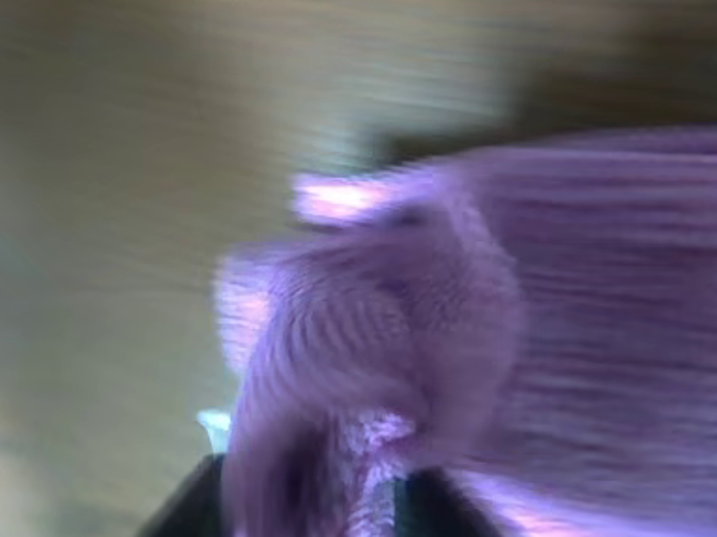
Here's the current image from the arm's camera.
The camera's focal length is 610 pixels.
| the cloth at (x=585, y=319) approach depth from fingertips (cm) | 3.0 |
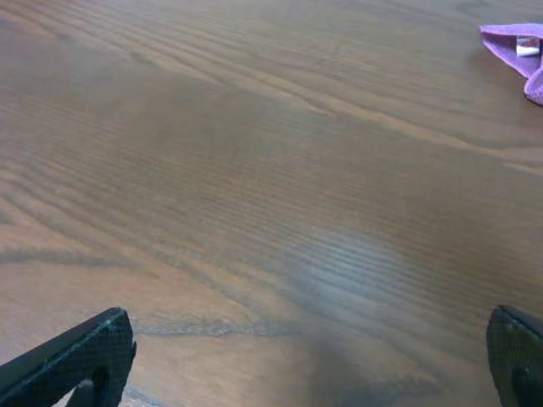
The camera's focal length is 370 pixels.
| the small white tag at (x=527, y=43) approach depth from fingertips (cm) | 31.9 |
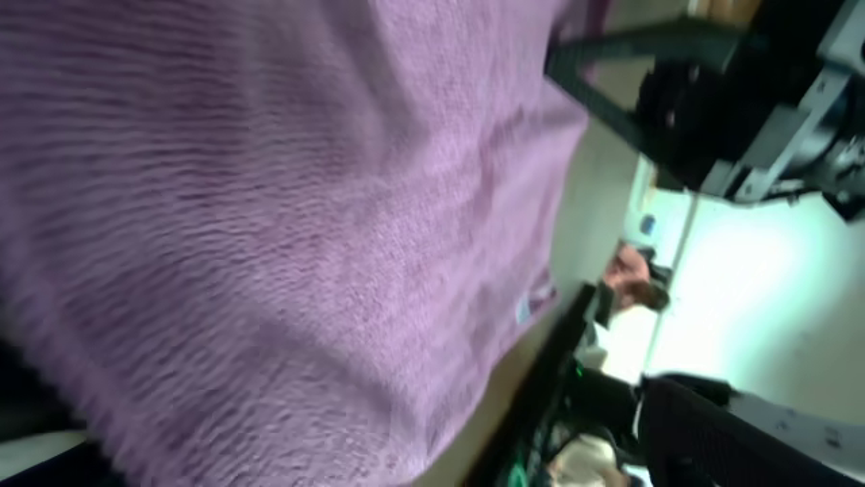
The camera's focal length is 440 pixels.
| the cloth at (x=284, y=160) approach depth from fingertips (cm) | 2.1 |
